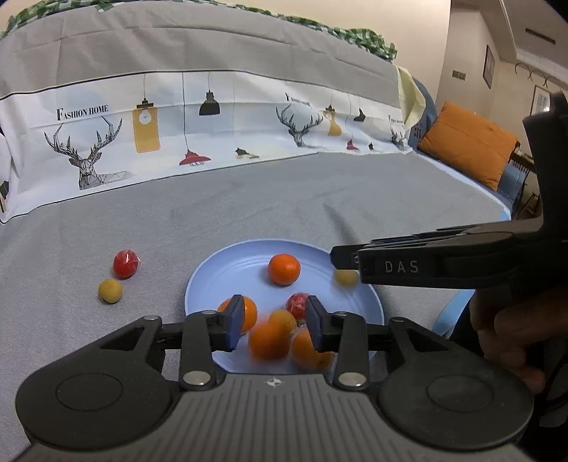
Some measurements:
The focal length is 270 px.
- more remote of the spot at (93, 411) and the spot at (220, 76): The spot at (220, 76).
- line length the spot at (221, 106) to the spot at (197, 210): 361 millimetres.
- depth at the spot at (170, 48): 481 millimetres.
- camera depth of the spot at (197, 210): 415 millimetres.
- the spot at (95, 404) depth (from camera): 41 millimetres.
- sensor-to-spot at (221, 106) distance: 618 millimetres.
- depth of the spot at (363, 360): 69 millimetres.
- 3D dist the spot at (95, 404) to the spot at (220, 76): 712 millimetres.
